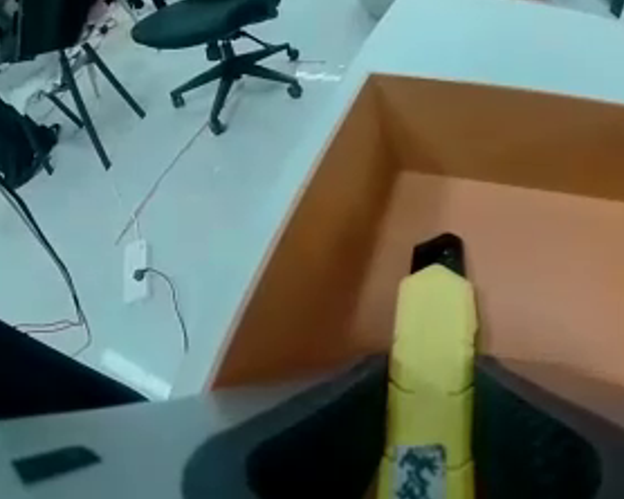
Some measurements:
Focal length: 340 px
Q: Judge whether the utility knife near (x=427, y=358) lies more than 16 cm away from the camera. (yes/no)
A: no
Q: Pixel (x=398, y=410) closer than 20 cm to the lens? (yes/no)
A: yes
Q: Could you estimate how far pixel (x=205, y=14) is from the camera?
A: around 117 cm
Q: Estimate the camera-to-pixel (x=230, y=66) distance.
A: around 148 cm
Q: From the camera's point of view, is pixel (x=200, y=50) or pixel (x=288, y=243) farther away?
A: pixel (x=200, y=50)
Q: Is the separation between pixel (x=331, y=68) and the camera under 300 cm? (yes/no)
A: yes
